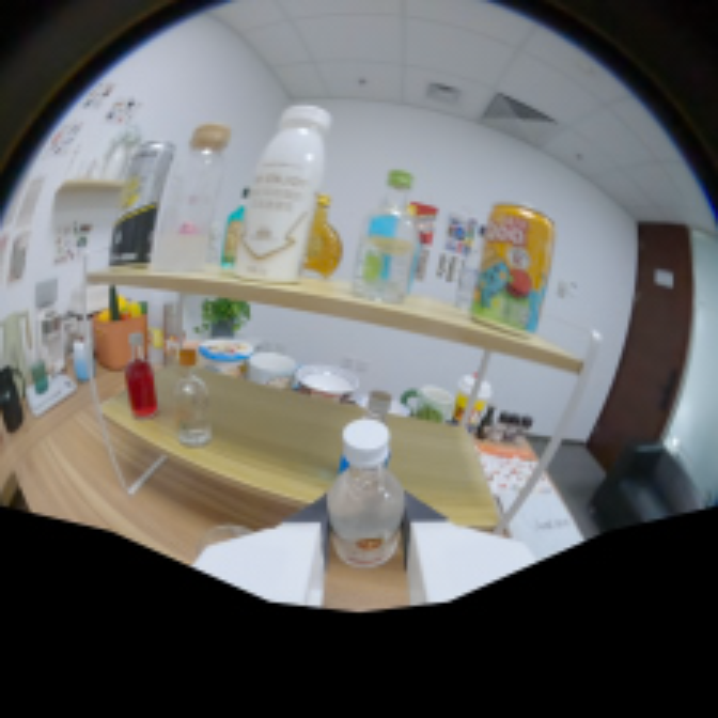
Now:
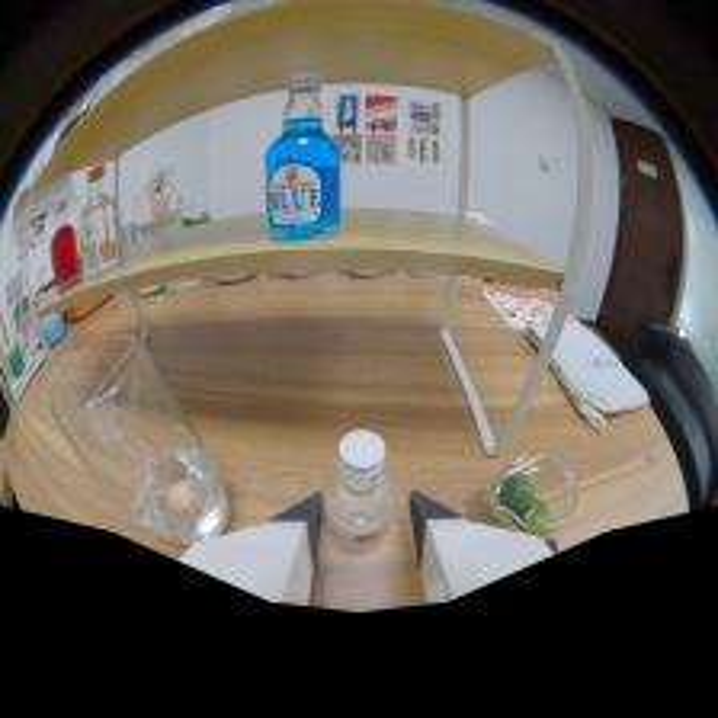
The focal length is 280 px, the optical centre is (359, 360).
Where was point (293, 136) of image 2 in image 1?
moved
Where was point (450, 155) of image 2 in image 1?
[474, 280]
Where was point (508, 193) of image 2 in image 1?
hidden
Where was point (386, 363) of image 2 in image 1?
hidden
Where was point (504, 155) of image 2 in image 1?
hidden
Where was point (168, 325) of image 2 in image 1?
hidden
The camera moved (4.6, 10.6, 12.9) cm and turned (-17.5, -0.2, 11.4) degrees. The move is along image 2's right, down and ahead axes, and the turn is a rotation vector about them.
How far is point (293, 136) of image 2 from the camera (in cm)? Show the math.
In image 1: it moved, so can't triangulate
Depth ≈ 9.8 cm
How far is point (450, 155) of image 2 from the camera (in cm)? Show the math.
In image 1: (474, 280)
Lens distortion: too large to triangulate
Depth ≈ 140.4 cm
